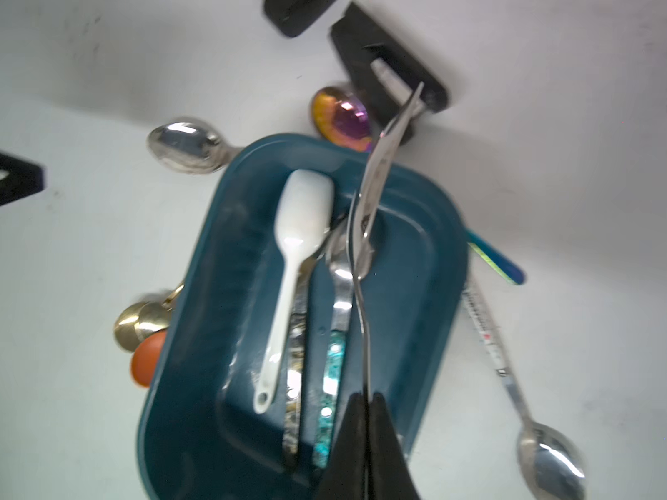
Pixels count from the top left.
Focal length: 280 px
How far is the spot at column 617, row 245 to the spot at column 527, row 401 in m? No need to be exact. Close to 0.12 m.
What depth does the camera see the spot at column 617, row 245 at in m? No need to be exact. The depth is 0.19 m.
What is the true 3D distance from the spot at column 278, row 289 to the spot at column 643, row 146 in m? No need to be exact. Straight line: 0.30 m.
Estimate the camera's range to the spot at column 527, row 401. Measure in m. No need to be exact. The camera is 0.20 m from the spot at column 527, row 401.
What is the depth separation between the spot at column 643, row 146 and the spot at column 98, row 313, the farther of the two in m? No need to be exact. Roughly 0.10 m farther from the camera.
